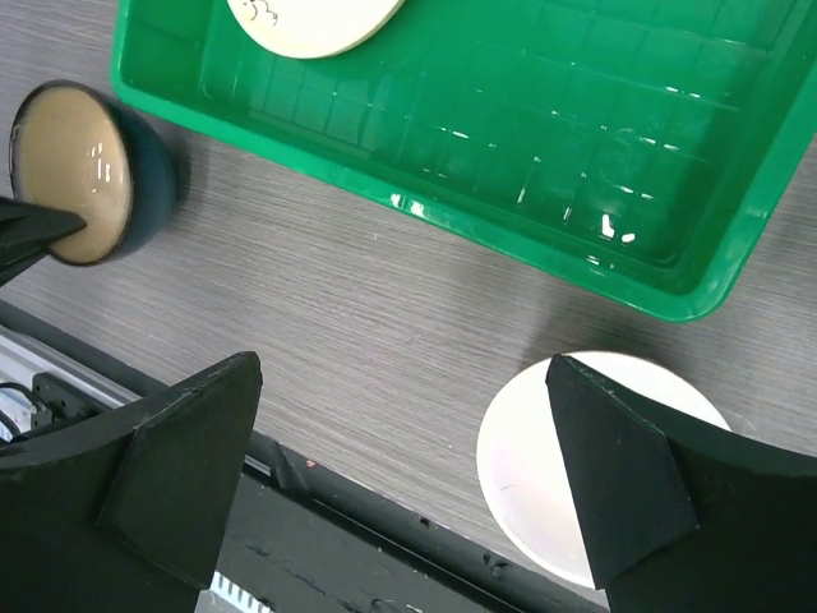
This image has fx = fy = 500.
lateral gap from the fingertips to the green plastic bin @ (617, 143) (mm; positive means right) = 109
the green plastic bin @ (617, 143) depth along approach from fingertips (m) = 0.147
